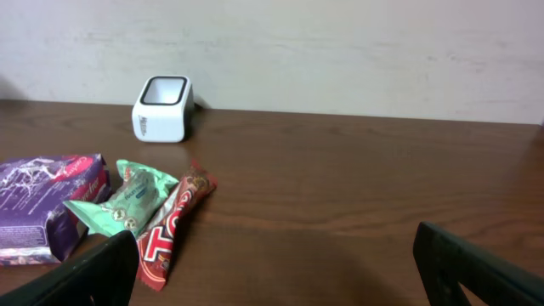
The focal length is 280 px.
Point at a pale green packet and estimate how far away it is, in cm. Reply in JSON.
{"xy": [123, 213], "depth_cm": 28.1}
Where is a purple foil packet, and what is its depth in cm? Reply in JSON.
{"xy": [44, 181], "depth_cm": 29.3}
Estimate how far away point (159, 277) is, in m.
0.251
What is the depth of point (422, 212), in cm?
34.8
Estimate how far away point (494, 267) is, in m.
0.064
